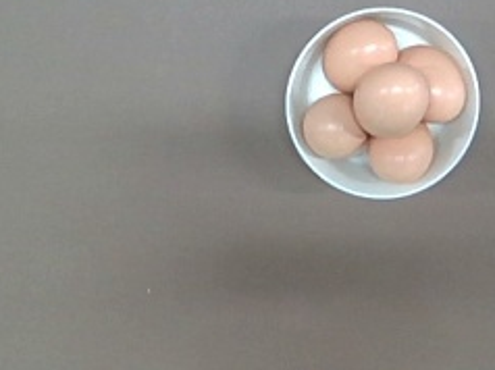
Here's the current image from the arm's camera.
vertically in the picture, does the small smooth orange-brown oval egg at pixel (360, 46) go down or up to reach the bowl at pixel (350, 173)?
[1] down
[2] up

1

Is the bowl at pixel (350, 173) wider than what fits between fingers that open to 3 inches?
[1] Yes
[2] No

1

